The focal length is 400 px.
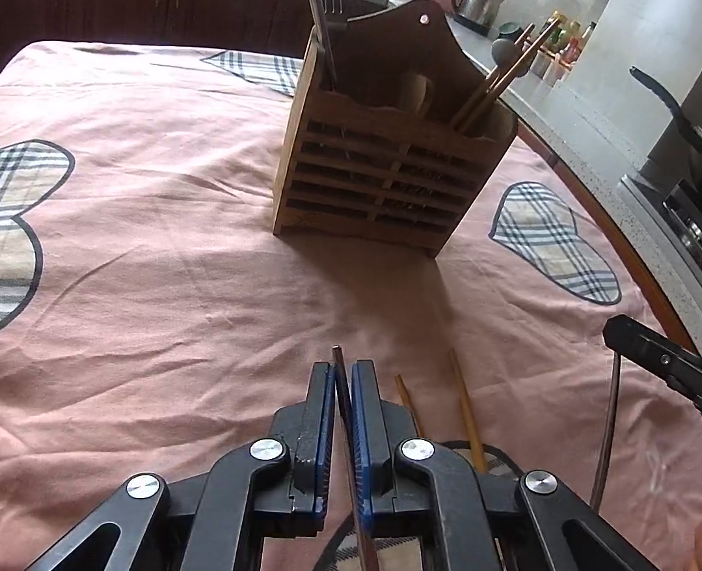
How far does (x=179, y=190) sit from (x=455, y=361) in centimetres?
23.4

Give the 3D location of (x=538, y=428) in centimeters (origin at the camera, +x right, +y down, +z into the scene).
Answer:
(13.1, 10.1, 24.7)

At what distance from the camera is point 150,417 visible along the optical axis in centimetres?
17.1

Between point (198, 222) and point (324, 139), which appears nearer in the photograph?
point (324, 139)

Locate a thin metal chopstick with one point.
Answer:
(365, 533)

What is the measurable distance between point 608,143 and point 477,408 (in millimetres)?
825

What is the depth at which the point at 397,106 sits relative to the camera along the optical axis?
258 millimetres

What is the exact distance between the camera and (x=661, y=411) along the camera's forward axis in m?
0.29

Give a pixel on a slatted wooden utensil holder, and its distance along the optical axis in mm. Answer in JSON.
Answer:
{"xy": [390, 175], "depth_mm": 263}

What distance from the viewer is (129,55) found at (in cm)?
40.7

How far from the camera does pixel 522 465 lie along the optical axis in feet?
0.74

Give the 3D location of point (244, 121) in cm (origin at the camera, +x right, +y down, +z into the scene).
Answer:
(-10.6, -16.3, 36.8)

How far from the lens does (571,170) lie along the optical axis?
0.58m

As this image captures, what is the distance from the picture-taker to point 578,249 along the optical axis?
1.385 feet

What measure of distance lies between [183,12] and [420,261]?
1189 mm

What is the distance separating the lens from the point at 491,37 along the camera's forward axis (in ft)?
4.09

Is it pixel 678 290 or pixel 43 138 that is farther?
pixel 678 290

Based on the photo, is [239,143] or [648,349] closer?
[648,349]

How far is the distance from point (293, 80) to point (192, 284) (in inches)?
14.24
